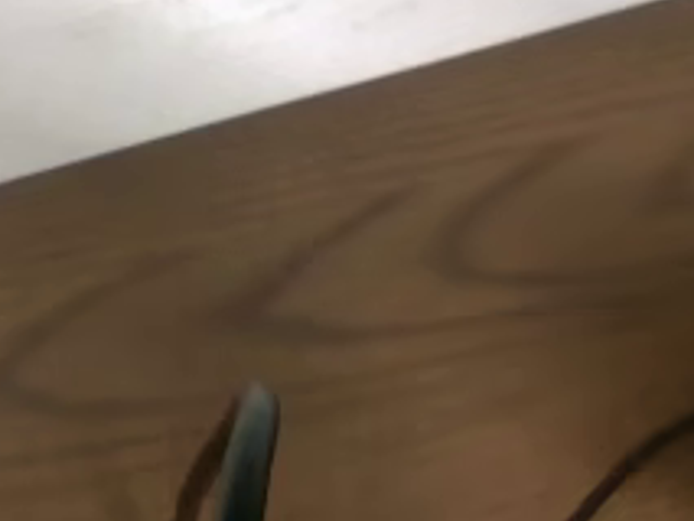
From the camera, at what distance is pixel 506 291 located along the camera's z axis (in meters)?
0.473

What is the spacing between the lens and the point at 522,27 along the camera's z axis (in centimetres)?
54.1

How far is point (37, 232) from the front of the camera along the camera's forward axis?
18.86 inches

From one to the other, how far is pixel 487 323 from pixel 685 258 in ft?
0.309

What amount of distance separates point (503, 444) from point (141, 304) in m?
0.165

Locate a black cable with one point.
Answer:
(249, 493)

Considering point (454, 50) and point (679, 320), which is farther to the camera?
point (454, 50)

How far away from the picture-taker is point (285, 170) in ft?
1.646

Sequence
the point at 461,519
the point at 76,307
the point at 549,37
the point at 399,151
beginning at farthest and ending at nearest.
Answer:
the point at 549,37, the point at 399,151, the point at 76,307, the point at 461,519

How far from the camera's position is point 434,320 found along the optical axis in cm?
46.4

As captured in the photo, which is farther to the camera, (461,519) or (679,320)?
(679,320)

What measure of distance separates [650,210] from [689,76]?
3.22 inches

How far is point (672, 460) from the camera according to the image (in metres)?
0.437

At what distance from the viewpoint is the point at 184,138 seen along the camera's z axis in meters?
0.509

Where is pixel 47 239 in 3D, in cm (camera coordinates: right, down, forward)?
(-13.9, -1.0, 47.8)

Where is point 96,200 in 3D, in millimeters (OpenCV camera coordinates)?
(-118, -28, 489)

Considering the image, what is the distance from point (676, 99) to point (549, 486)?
0.208 meters

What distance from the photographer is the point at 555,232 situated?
1.605ft
